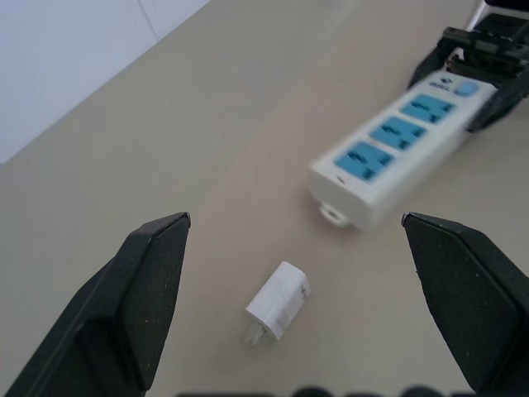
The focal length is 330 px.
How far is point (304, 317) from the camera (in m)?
0.24
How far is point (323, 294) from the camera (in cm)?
24.8
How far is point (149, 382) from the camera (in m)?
0.07
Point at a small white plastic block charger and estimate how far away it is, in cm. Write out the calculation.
Location: (282, 297)
Edges: (248, 344), (299, 270)
Size in pixels = sqrt((299 - 248)**2 + (344 - 270)**2) = 90 px
True size ~ 6.6 cm
Depth = focal length * true size / size in pixels = 330 * 6.6 / 90 = 24.2 cm
